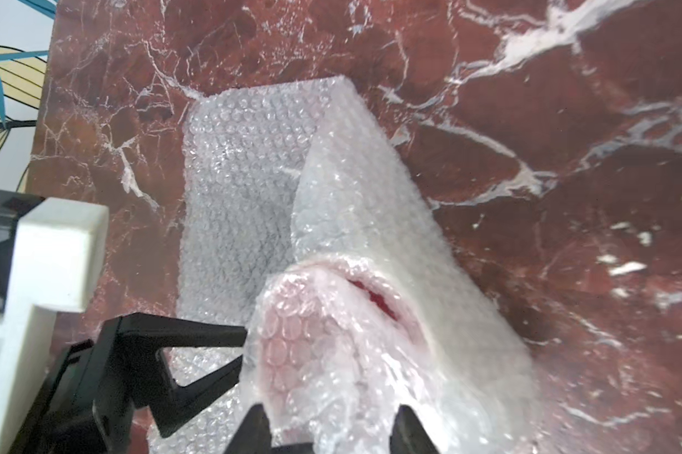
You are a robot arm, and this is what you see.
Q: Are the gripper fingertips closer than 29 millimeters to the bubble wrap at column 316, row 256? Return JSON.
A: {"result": false}
